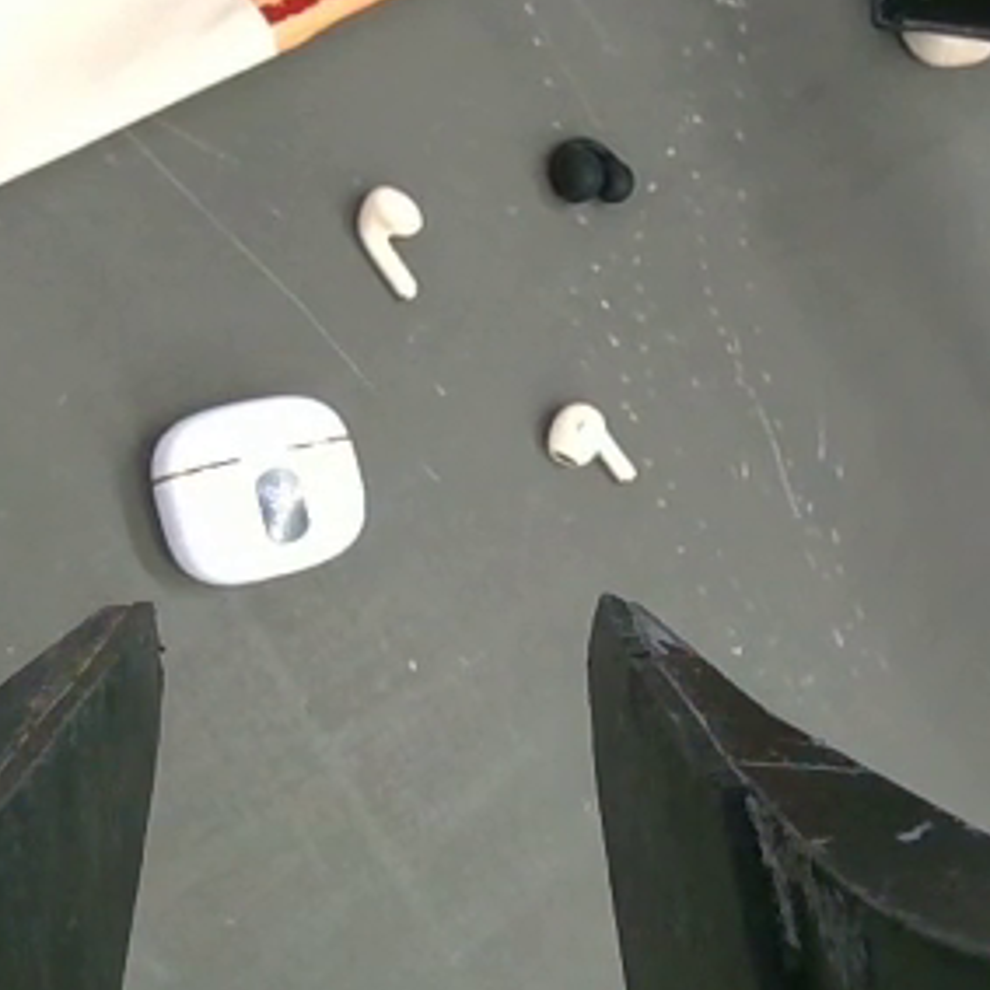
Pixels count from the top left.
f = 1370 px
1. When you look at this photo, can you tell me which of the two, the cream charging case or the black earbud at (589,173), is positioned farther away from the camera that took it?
the black earbud
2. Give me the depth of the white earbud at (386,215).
0.382 metres
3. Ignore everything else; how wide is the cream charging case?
0.054 metres
